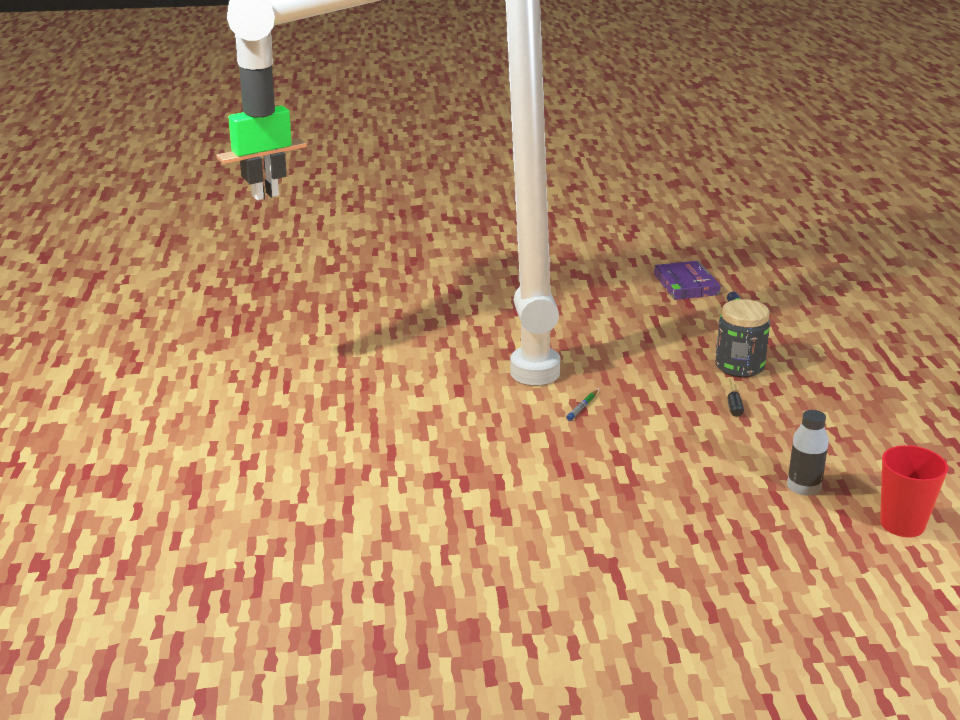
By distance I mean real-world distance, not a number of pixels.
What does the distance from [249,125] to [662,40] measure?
237.1 centimetres

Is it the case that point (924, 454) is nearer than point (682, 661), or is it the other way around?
point (682, 661)

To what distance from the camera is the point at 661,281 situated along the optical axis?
7.217 feet

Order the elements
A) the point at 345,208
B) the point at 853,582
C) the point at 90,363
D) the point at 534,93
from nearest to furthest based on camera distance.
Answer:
the point at 853,582 → the point at 534,93 → the point at 90,363 → the point at 345,208

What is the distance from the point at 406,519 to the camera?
1.585 metres

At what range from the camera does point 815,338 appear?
2.013m

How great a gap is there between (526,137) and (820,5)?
280.2cm

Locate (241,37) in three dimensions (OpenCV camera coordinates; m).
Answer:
(-0.309, -0.418, 1.550)

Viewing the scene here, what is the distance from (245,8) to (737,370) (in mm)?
921

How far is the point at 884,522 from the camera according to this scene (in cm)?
155.2

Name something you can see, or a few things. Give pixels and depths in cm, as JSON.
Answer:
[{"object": "box", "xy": [686, 280], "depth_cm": 216.7}, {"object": "bottle", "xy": [808, 454], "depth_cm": 159.1}]

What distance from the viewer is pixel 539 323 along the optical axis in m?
1.835

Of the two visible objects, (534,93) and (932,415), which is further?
(932,415)

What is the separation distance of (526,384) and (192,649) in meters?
0.714

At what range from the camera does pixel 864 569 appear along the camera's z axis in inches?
58.47

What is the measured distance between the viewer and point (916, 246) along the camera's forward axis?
2.338 m

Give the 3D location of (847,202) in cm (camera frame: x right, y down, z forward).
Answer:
(78.1, -33.5, 254.0)

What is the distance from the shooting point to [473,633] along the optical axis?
1.392 meters
